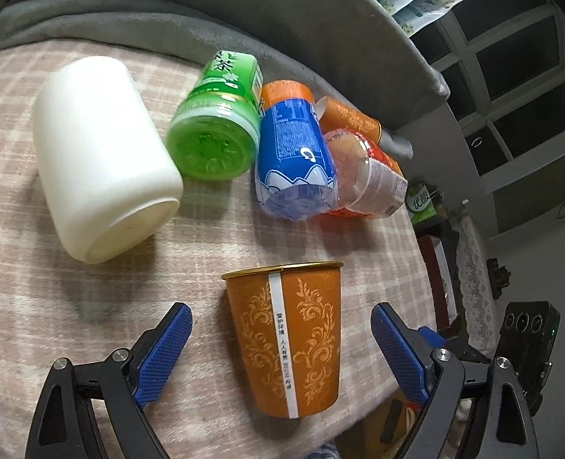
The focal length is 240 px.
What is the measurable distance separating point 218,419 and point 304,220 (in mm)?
185

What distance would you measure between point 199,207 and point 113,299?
88mm

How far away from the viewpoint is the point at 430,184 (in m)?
0.680

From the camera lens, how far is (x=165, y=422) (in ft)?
0.307

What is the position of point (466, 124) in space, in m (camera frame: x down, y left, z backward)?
(-0.845, -1.444, -1.345)

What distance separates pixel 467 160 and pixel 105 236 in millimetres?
827

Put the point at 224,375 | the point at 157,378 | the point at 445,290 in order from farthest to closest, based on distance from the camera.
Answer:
1. the point at 445,290
2. the point at 224,375
3. the point at 157,378

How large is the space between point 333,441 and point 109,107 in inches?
11.59

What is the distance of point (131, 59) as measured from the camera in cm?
16.5

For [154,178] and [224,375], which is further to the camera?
[224,375]

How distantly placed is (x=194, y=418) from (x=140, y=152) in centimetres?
14.7

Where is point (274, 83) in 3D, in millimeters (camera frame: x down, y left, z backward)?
(-139, 7, -198)

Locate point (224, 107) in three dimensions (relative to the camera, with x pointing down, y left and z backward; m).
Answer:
(-0.073, 0.035, -0.129)

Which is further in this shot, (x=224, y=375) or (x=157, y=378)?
(x=224, y=375)

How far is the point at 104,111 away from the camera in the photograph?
73 mm

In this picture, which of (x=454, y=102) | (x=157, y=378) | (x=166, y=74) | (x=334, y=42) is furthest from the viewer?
(x=454, y=102)

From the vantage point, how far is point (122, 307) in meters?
0.109

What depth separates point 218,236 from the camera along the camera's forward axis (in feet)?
0.550

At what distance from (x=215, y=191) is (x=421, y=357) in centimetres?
17.0

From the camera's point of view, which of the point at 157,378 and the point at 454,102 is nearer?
the point at 157,378

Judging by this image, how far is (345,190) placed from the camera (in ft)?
0.660

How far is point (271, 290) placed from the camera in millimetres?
108

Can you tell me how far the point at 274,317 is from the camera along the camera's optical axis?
107 mm
